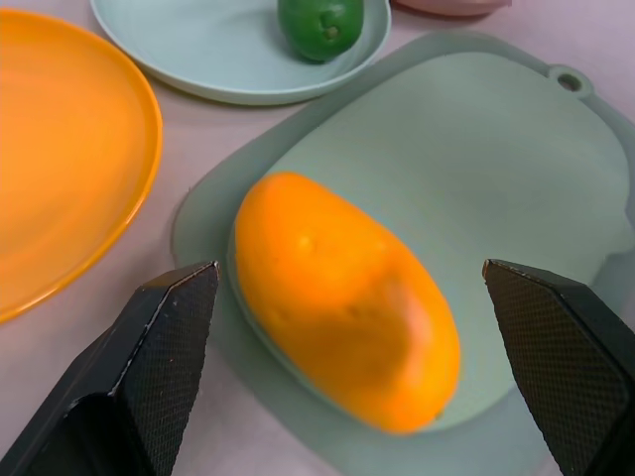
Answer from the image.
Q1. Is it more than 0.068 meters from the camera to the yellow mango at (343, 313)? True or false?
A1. True

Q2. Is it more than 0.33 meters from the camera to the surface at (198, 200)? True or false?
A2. False

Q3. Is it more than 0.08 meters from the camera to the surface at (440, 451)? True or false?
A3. True

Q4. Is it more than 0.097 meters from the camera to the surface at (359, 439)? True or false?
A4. True

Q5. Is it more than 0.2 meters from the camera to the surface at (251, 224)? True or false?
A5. False

